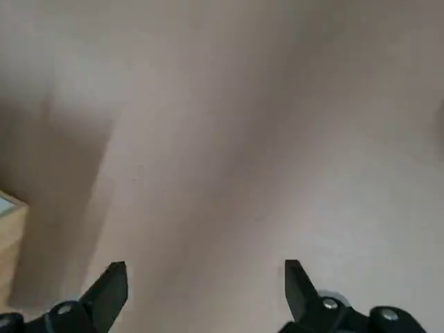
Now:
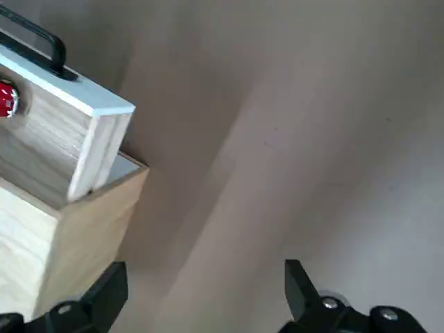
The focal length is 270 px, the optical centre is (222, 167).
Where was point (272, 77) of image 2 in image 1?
[127, 113]
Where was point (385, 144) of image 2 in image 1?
[240, 178]
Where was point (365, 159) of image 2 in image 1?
[224, 192]
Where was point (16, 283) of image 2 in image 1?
out of view
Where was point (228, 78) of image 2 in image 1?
[85, 115]
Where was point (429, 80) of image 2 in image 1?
[269, 117]
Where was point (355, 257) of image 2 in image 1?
[230, 285]
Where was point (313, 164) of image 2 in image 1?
[178, 198]
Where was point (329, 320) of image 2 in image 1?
on the gripper
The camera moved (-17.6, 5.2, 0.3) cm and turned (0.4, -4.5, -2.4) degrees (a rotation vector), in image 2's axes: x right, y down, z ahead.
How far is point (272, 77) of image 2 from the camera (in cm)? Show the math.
Same point in image 1: (127, 113)
Lens distortion: small
With the camera's turn undone = (127, 113) rotated by (-0.4, 4.5, 2.4) degrees = (153, 113)
Disparity in x = 153 − 272 = -119 px
Pixels from centre = 153 − 222 = -69 px
Depth = (focal length × move right − pixels from centre × move ahead) ÷ disparity = (270 × (-17.6) − (-69) × 0.3) ÷ (-119) = (-4752 − (-20.7)) ÷ (-119) = -4731.3 ÷ (-119) = 39.8 cm
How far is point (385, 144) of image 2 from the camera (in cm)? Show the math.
Same point in image 1: (240, 178)
Lens distortion: small
With the camera's turn undone = (240, 178) rotated by (-0.4, 4.5, 2.4) degrees = (261, 181)
Disparity in x = 261 − 385 = -124 px
Pixels from centre = 261 − 222 = 39 px
Depth = (focal length × move right − pixels from centre × move ahead) ÷ disparity = (270 × (-17.6) − 39 × 0.3) ÷ (-124) = (-4752 − 11.7) ÷ (-124) = -4763.7 ÷ (-124) = 38.4 cm
